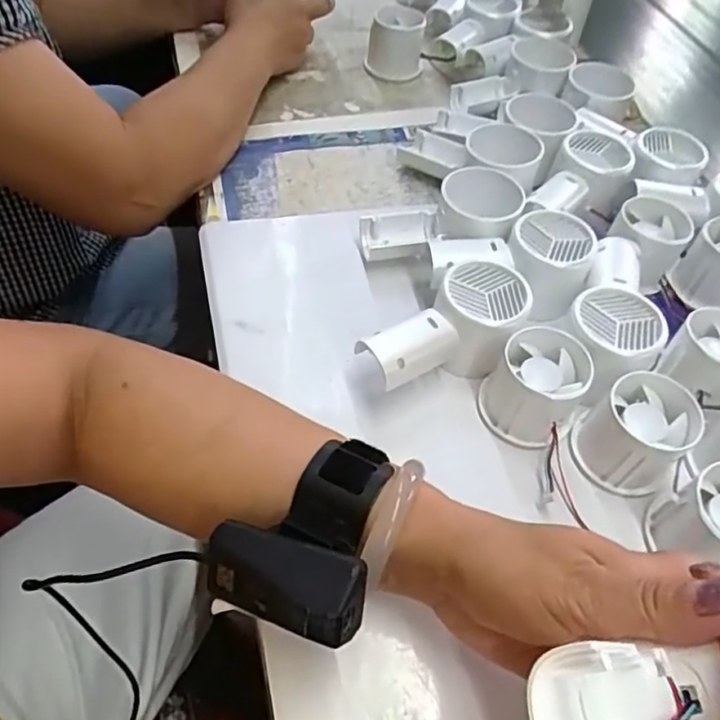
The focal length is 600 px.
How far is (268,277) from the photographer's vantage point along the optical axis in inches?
16.65

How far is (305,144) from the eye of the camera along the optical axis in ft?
1.761

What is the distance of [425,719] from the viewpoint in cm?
27.6

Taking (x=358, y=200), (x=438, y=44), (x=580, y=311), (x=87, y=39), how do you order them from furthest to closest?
1. (x=87, y=39)
2. (x=438, y=44)
3. (x=358, y=200)
4. (x=580, y=311)

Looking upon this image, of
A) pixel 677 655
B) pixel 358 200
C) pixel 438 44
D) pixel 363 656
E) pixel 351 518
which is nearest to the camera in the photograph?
pixel 677 655

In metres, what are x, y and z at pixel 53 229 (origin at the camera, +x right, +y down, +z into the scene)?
(-0.264, -0.112, 0.512)

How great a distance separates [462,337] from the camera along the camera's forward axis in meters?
0.371

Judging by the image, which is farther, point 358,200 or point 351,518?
point 358,200

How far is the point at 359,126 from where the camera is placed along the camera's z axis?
55.8 cm

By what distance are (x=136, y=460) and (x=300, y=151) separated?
0.338 meters

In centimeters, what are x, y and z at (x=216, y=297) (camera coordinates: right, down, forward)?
(-9.8, -4.3, 40.8)

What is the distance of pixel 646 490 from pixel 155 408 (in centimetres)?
27.8

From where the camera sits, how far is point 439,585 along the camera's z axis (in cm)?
25.6

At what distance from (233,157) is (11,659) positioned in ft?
1.352

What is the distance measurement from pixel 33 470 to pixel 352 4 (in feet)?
2.023

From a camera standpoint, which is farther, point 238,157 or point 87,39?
point 87,39

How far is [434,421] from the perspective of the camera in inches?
14.60

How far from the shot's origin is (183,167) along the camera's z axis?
45.3 cm

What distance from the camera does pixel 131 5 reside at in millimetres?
612

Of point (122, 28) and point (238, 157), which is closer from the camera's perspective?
point (238, 157)

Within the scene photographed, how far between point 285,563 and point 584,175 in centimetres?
37.3

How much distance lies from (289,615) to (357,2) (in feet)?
2.231

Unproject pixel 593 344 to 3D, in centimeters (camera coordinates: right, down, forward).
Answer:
(13.9, -0.9, 36.0)
